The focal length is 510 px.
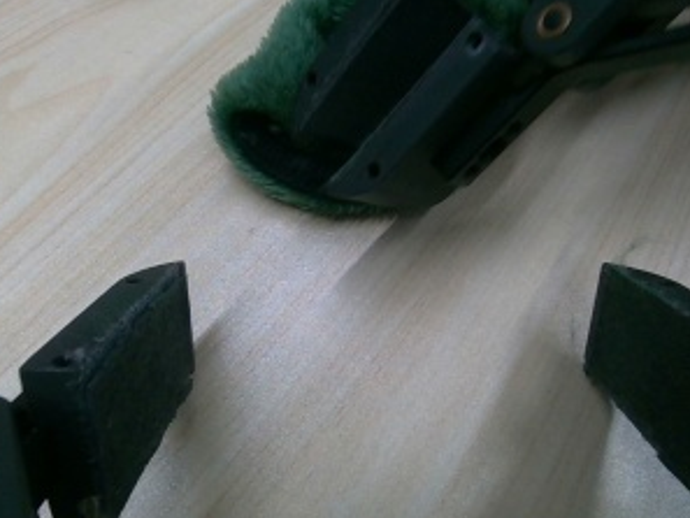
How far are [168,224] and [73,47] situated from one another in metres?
0.07

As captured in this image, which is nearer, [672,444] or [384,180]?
[672,444]

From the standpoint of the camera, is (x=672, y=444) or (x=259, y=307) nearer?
(x=672, y=444)

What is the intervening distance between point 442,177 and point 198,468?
7.2 centimetres

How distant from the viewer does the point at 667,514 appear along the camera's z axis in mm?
90

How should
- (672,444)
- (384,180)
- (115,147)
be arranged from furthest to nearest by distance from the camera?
(115,147) > (384,180) > (672,444)

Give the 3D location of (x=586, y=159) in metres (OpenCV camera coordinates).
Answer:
(0.062, -0.026, 0.128)

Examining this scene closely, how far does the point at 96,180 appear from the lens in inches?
4.93

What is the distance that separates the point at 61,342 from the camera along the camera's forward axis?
6.0 cm

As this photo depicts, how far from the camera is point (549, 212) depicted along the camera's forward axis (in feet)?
0.40

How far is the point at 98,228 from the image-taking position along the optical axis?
11.9 centimetres

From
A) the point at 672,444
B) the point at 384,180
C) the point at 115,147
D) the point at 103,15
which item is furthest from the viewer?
the point at 103,15

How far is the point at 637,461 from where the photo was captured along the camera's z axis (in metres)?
0.10

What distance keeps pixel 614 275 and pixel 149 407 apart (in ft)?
0.25

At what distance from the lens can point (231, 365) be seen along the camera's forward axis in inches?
4.07

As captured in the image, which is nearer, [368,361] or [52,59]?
[368,361]

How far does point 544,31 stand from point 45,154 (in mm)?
120

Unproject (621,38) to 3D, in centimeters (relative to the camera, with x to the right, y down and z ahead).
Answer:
(4.3, -3.4, 7.7)

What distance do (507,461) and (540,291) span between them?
0.04 metres

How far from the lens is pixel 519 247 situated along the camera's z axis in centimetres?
11.6

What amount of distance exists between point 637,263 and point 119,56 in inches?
5.84

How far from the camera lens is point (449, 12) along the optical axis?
90 mm

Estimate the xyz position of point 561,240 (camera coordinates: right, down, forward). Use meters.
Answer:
(0.050, -0.004, 0.117)
